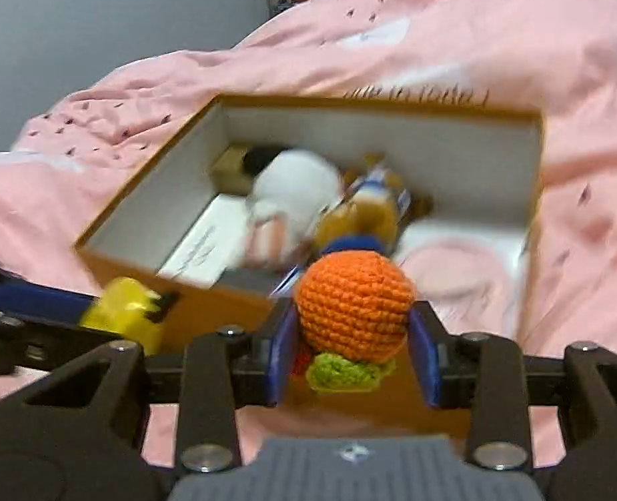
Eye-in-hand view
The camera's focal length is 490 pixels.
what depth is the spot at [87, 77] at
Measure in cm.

Close to 147.2 centimeters.

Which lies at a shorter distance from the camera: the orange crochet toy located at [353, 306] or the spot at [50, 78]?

Pretty sure it's the orange crochet toy located at [353, 306].

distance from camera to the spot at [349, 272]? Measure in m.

It's roughly 0.137 meters from the lens.

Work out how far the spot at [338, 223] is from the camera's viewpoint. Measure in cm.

Estimated at 36.4 centimeters.

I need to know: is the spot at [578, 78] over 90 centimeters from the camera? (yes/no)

no

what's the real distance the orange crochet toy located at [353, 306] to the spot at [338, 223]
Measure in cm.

Roughly 23.4 centimeters in a straight line.

